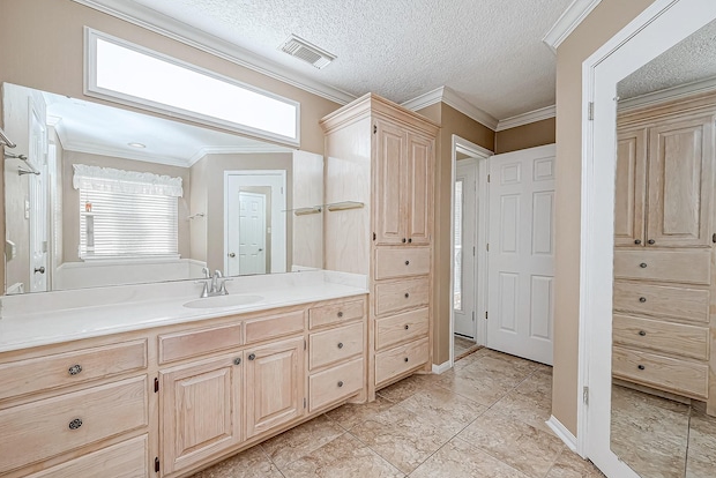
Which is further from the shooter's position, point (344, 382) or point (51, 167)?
point (344, 382)

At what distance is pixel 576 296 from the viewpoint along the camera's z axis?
1.74 m

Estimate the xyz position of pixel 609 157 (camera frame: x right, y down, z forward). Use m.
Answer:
(1.28, -0.42, 1.53)

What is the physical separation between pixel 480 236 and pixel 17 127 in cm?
377

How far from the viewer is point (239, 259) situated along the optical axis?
2.22 meters

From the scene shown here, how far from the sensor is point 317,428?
1982 mm

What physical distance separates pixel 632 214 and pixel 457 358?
2252 mm

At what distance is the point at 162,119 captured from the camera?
1885mm

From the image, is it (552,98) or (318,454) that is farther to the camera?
(552,98)

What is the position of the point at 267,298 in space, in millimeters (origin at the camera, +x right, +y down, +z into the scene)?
(-592, 389, 1962)

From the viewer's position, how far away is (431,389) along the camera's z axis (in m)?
2.53

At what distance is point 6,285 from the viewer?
1.42 meters

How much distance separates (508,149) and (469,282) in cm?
165

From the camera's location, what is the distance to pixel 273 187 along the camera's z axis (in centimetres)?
239

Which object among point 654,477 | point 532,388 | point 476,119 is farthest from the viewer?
point 476,119

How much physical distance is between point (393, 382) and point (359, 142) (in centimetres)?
204

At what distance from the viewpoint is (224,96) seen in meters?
2.15

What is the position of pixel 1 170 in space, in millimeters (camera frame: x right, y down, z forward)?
(-1687, -325, 1419)

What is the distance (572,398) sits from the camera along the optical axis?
1.79 meters

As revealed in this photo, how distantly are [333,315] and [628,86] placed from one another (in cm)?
203

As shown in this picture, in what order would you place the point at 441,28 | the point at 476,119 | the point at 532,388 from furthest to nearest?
the point at 476,119
the point at 532,388
the point at 441,28

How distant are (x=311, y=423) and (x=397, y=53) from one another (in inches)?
106
